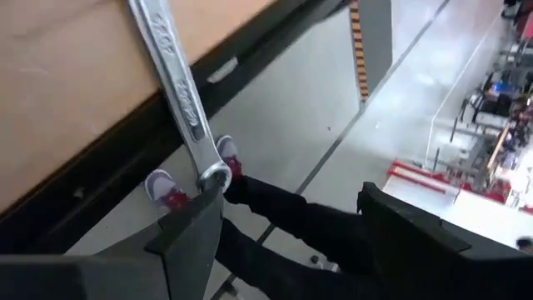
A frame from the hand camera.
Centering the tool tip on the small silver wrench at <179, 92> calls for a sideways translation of 3.9 cm left.
